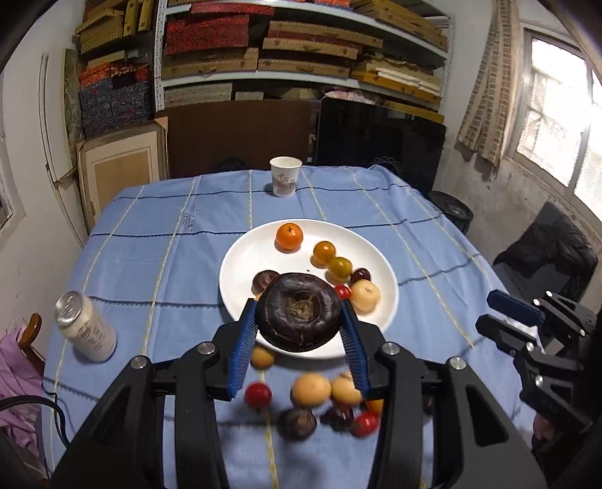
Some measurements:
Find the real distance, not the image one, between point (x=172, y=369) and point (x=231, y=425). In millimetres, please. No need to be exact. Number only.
188
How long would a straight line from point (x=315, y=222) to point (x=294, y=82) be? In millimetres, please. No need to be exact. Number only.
1162
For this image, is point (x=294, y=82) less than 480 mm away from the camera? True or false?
False.
